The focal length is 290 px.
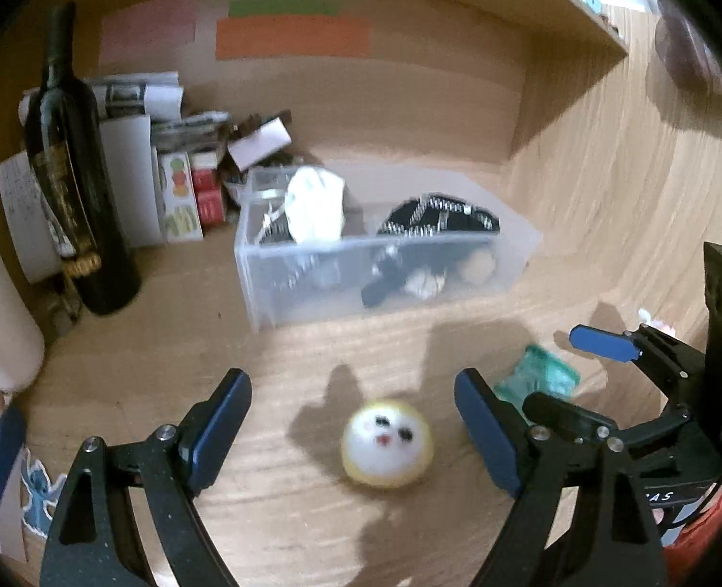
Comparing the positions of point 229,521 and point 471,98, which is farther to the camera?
point 471,98

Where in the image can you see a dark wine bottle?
[74,175]

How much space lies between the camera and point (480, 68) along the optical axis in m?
0.358

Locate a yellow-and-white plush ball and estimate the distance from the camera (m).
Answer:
(386, 448), 0.124 m

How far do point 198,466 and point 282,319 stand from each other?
159 mm

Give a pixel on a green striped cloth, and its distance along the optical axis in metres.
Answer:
(538, 373), 0.185 metres

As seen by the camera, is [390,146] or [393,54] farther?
[390,146]

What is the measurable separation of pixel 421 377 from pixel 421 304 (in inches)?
2.86

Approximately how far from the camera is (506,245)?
22.3 centimetres

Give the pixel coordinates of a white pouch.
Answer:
(315, 210)

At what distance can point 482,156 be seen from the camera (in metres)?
0.482

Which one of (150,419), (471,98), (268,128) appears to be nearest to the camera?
(150,419)

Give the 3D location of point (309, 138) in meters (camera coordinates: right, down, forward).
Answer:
(-0.073, -0.223, 0.379)

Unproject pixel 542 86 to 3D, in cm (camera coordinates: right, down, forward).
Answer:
(32.9, -36.8, 35.2)

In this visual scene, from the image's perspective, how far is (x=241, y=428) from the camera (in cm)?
15.6

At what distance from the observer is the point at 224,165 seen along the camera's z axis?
0.301 meters

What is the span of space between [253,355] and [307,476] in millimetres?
96

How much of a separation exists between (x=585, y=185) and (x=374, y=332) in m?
0.421

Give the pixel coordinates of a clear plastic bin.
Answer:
(306,290)

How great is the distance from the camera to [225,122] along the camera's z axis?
252 millimetres

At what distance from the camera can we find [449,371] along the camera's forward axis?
20.6 cm

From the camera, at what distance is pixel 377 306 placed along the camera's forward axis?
23.9 centimetres
